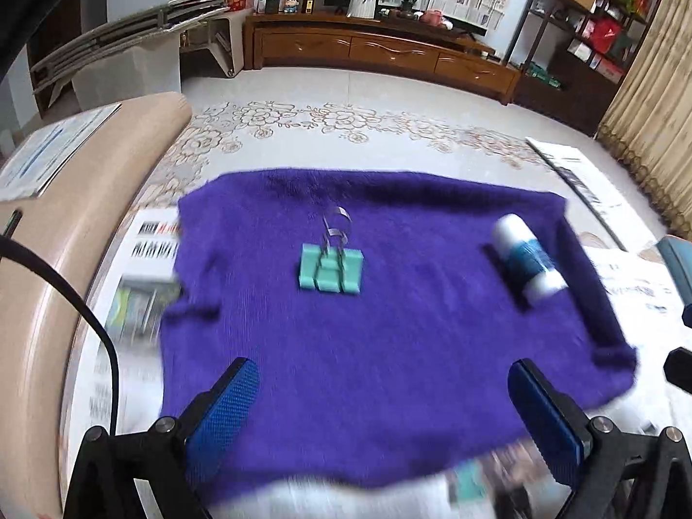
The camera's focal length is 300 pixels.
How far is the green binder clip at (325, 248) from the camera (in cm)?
20.3
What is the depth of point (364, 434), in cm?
15.4
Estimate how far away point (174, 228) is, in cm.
21.1
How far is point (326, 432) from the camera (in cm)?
15.0
